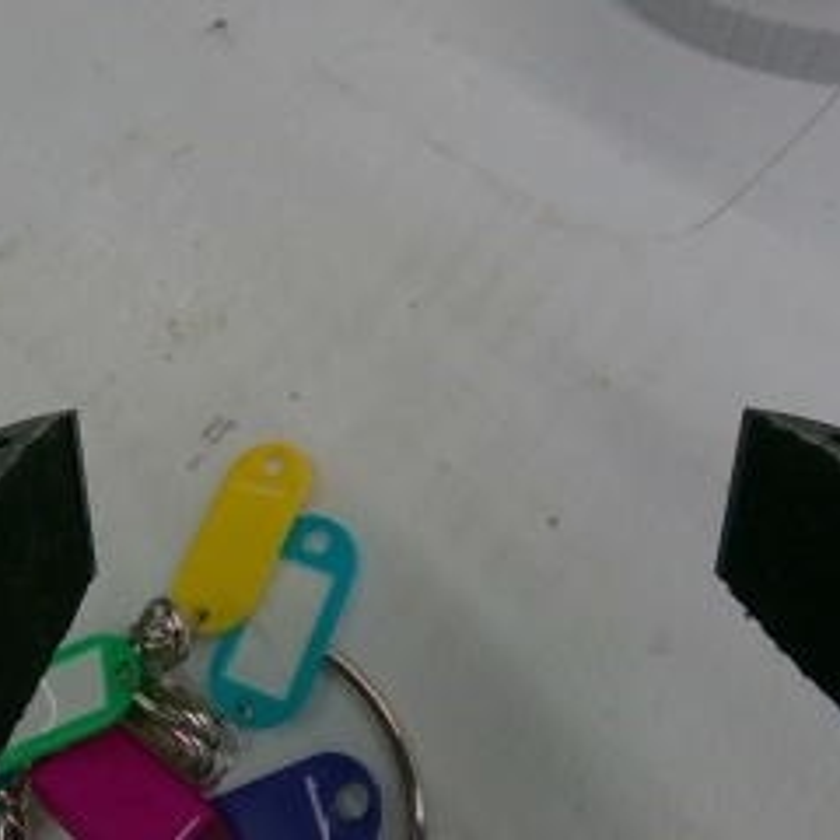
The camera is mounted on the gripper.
Q1. wondering how long the yellow tag at (218, 586) is
Report lengths in mm.
A1. 46

Q2. Please tell me the depth of the yellow tag at (218, 586) as seen from the camera. Report lengths in mm.
A2. 166

